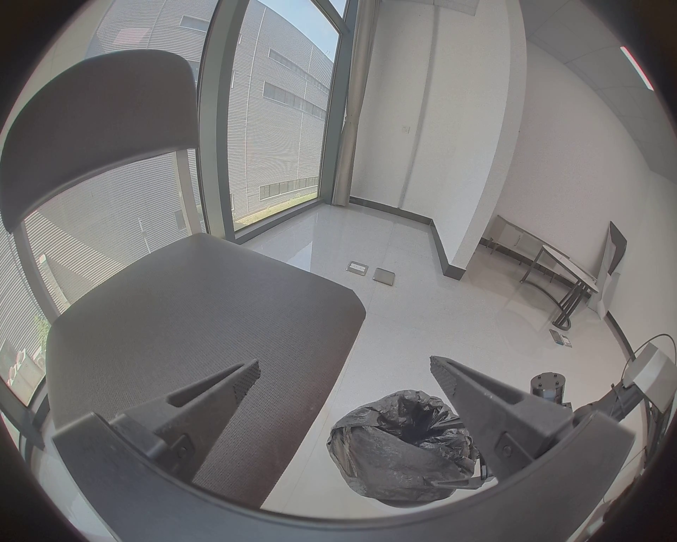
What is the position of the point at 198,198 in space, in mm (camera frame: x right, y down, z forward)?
(-738, -386, 775)

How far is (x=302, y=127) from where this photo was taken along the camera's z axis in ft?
4.417

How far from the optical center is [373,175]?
2.083 m

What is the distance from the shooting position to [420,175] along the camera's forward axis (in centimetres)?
189.5

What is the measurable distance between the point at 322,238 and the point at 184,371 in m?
1.274

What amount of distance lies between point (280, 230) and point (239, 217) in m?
0.337

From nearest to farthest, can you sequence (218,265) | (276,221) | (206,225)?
(218,265) → (206,225) → (276,221)

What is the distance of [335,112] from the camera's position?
61.03 inches

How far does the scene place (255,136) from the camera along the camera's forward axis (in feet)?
3.133

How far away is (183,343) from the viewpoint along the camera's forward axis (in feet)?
0.429

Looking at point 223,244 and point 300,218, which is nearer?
point 223,244

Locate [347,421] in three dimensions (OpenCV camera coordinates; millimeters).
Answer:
(16, 267, 268)

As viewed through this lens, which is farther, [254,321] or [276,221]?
[276,221]

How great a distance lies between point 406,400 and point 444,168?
2310mm

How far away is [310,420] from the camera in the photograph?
0.115m

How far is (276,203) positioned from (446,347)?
153.6cm

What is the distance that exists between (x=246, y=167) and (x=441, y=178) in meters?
2.009

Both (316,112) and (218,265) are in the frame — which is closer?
(218,265)

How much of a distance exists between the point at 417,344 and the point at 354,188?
2.082 metres

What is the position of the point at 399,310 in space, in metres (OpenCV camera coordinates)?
(0.293, 0.186, 0.841)

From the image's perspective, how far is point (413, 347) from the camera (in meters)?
0.678

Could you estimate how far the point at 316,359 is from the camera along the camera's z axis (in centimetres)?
14.9

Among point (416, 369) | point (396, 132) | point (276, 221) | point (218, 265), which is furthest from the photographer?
point (396, 132)
